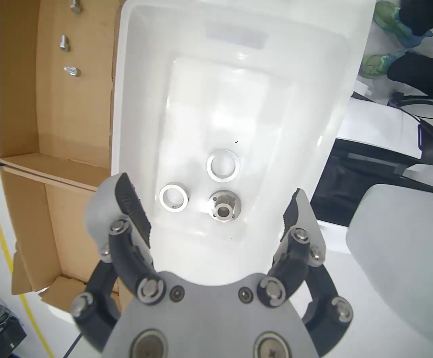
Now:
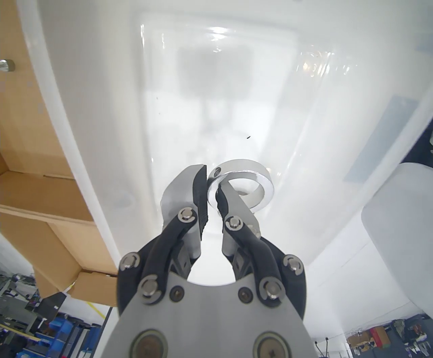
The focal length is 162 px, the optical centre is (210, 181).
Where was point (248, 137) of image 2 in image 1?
[236, 141]
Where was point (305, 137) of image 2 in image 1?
[279, 146]
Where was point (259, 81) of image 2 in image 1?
[244, 103]
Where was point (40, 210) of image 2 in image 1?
[59, 176]
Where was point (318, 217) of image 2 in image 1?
hidden
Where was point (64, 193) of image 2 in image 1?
[82, 172]
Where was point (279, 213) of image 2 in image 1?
[263, 218]
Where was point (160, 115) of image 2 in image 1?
[174, 120]
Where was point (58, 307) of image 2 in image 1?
[16, 346]
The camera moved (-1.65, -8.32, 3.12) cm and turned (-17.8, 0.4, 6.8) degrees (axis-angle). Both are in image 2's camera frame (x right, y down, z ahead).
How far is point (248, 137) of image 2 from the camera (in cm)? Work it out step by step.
Same point in image 1: (236, 141)
Lens distortion: small
With the camera's turn undone = (236, 141) rotated by (17.8, -0.4, -6.8) degrees = (230, 78)
Shift in y = 78 - 137 = -59 px
Pixels from centre = 78 - 181 = -103 px
Depth = (focal length · move down - pixels from centre · move ahead) / shift = (162 · (-8.32) - (-103) · 3.12) / (-59) = (-1347.84 - (-321.36)) / (-59) = -1026.48 / (-59) = 17.4 cm
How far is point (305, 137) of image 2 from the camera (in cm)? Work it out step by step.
Same point in image 1: (279, 146)
Lens distortion: small
With the camera's turn undone = (279, 146) rotated by (17.8, -0.4, -6.8) degrees = (279, 78)
Shift in y = 78 - 137 = -59 px
Pixels from centre = 78 - 181 = -103 px
Depth = (focal length · move down - pixels from centre · move ahead) / shift = (162 · (-8.32) - (-103) · 3.12) / (-59) = (-1347.84 - (-321.36)) / (-59) = -1026.48 / (-59) = 17.4 cm
